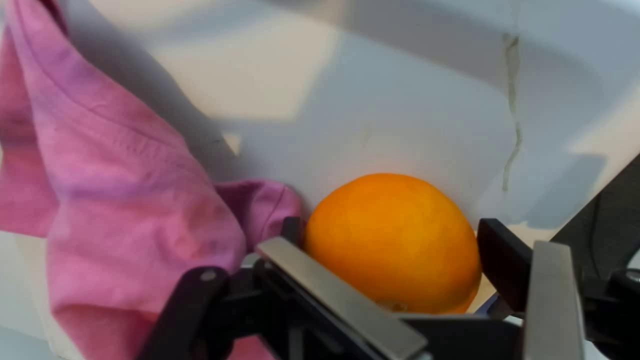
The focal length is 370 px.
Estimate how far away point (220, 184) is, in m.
0.17
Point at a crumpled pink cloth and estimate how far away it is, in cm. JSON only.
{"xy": [129, 200], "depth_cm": 12.8}
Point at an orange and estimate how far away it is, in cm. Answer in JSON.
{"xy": [395, 240], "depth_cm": 13.3}
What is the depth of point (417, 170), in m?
0.16
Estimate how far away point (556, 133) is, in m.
0.14
